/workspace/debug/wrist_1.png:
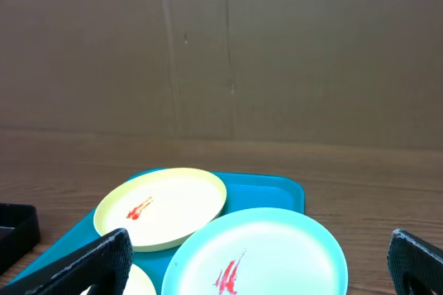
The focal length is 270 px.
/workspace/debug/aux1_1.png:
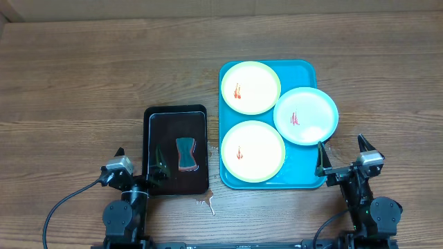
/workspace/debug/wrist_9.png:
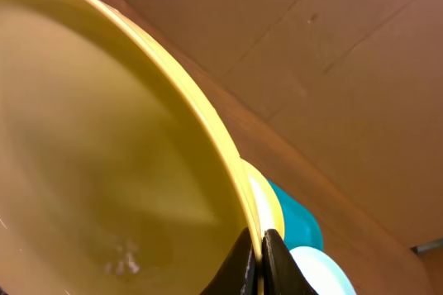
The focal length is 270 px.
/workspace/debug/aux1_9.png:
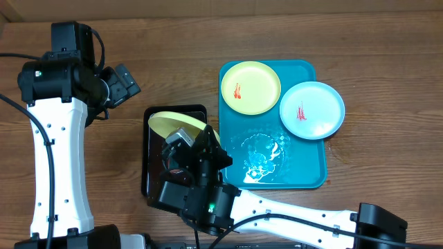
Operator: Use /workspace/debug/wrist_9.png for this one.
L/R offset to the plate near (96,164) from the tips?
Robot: Left: 2.7 inches.
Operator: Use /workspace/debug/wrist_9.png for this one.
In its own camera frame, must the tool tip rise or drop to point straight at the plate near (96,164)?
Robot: Up.
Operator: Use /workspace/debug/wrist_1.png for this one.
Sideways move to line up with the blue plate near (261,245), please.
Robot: Right: 0.1 inches.
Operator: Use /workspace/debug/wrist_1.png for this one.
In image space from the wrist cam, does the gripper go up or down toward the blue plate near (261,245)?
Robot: Down.
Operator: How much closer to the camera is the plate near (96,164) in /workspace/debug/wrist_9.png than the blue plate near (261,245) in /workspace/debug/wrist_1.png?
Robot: 8.6 inches.
